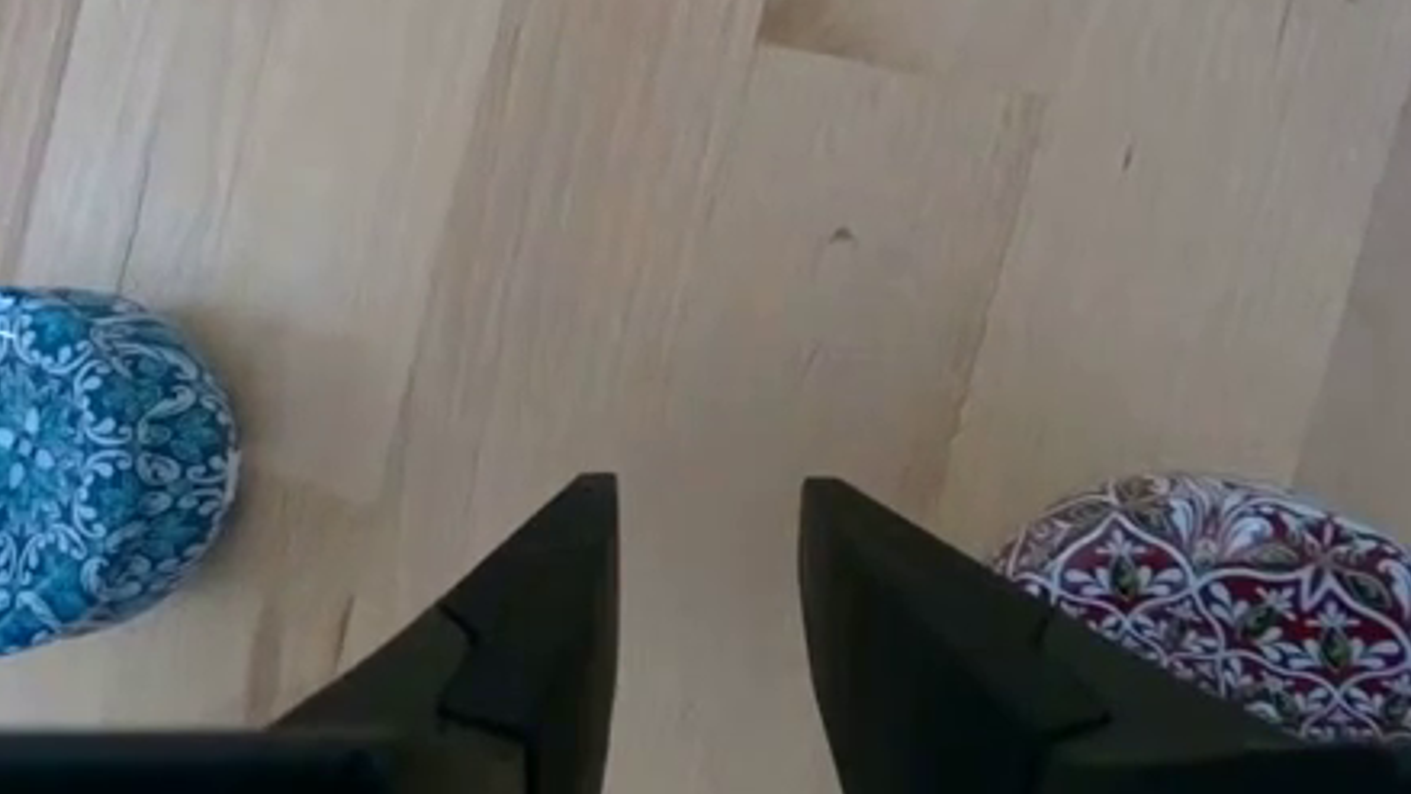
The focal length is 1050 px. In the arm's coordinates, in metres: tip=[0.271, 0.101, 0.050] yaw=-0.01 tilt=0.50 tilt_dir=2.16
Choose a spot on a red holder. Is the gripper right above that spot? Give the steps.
Red holder: pixel (1287, 599)
Spot straight below the gripper: (797, 484)
Offset right in the image ≈ 0.058 m
Offset up in the image ≈ -0.008 m
Image right, in the arm's axes = (cos(yaw), sin(yaw)) = (cos(-0.01), sin(-0.01)) = (1.000, -0.010)
Image up, in the arm's axes = (-sin(yaw), cos(yaw)) = (0.010, 1.000)
Move = offset right * image right + offset up * image up = 0.058 * (1.000, -0.010) + (-0.008) * (0.010, 1.000) = (0.058, -0.009) m
New position = tip + move = (0.271, 0.101) + (0.058, -0.009) = (0.329, 0.092) m
Distance to move = sqrt(0.058^2 + (-0.009)^2) = 0.059 m
Lined up (within 0.02 m)? 0.059 >= 0.02, so no
